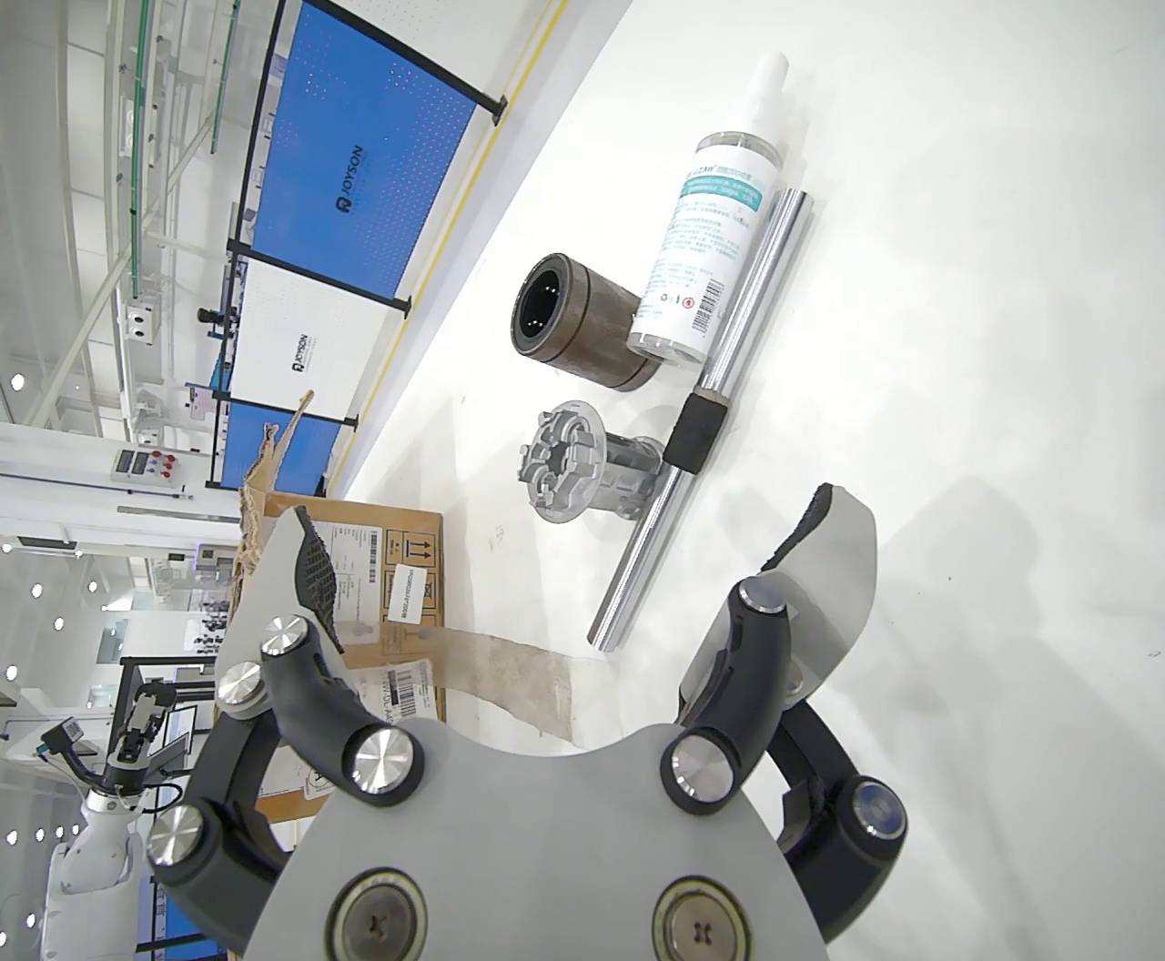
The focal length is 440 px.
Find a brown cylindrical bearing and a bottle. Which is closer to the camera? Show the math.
Brown cylindrical bearing: pixel (572, 318), depth ~ 20.1 cm
Bottle: pixel (725, 195), depth ~ 17.7 cm
Depths: 17.7 < 20.1
Answer: bottle
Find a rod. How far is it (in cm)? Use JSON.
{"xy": [750, 308], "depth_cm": 18.5}
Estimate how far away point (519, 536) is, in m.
0.331
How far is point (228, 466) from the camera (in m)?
4.128
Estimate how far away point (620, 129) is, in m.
0.301
